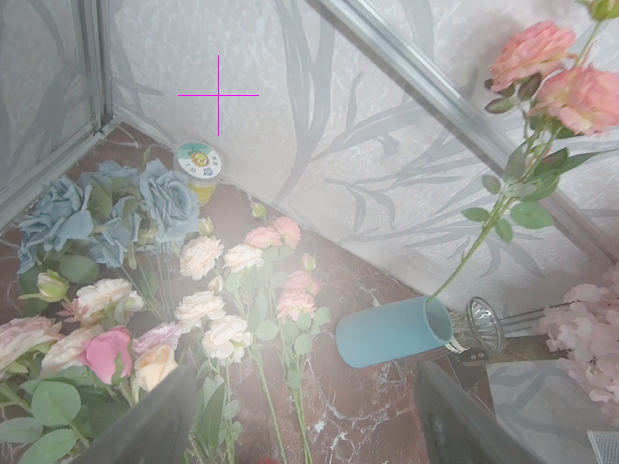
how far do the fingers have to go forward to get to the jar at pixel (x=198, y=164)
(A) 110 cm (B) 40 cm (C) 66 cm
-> B
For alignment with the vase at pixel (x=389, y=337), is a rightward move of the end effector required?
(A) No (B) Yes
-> B
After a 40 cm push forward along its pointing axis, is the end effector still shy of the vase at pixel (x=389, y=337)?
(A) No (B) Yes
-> A
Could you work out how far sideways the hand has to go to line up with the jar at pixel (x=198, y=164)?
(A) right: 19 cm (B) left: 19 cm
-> B
